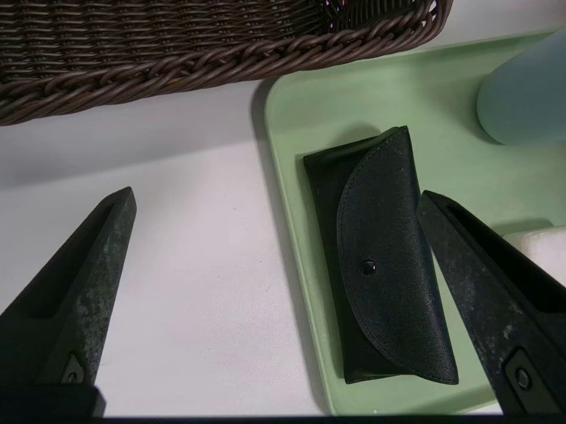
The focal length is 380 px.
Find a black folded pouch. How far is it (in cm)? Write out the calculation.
Position in the image: (382, 259)
Endpoints: (353, 142), (400, 374)
Size in pixels = sqrt((400 - 353)^2 + (374 - 142)^2) = 237 px
Actual size: about 15.9 cm
Depth = focal length * actual size / size in pixels = 380 * 15.9 / 237 = 25.5 cm
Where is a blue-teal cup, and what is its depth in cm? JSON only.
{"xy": [547, 89], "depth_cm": 23.4}
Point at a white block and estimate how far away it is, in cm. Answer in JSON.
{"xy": [559, 259], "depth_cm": 27.0}
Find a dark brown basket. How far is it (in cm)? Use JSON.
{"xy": [106, 70], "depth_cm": 16.9}
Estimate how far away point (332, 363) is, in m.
0.270
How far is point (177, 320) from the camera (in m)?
0.261
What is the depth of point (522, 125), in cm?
26.6
